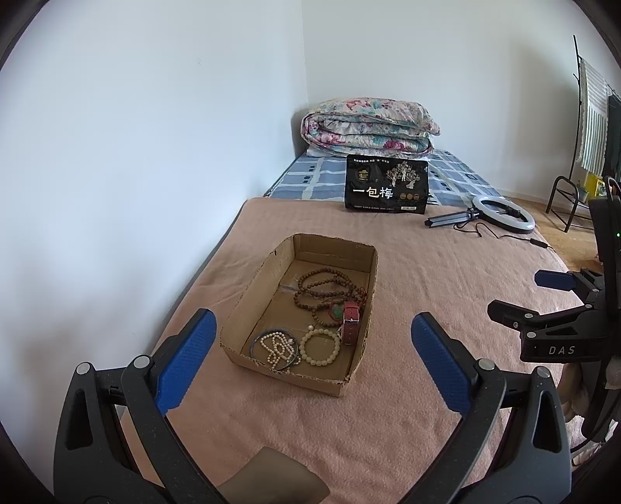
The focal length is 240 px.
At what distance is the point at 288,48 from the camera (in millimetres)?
950

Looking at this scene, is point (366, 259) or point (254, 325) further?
point (366, 259)

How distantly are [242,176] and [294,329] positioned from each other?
19.76 inches

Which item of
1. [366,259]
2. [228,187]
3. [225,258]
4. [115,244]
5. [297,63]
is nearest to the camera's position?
[115,244]

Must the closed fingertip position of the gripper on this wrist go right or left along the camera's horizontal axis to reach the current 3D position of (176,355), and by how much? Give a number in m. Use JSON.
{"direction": "left", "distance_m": 0.051}

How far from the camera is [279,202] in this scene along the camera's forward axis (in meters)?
0.707

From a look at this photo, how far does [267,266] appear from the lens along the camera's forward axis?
39.5 cm

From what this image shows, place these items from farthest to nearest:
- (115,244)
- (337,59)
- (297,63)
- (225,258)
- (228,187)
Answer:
1. (337,59)
2. (297,63)
3. (228,187)
4. (225,258)
5. (115,244)

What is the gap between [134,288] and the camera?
0.303 metres

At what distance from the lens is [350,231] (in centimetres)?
57.4

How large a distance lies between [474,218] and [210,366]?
2.447ft

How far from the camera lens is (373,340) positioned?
326mm

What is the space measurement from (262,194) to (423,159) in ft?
3.072

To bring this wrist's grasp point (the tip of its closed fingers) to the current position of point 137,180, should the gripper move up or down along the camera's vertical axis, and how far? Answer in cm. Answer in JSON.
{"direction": "up", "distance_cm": 13.7}

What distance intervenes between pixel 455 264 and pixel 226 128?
2.121 feet

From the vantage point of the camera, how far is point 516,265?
1.376 ft

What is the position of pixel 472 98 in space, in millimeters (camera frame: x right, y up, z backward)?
(1199, 1085, -1222)

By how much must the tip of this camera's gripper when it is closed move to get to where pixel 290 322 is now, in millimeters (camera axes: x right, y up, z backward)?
(-33, -87, -227)

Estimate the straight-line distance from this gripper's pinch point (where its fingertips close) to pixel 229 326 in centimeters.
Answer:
21.2

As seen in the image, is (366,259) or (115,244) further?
(366,259)

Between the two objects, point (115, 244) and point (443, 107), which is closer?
point (115, 244)

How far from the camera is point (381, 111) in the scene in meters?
1.034

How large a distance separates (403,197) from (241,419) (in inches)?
24.58

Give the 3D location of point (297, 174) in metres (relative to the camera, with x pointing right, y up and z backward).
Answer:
(-0.063, 0.304, -1.016)

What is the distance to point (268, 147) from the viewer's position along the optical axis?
2.840 ft

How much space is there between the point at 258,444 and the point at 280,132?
106.2 cm

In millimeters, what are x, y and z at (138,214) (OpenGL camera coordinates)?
(-280, 47, -312)
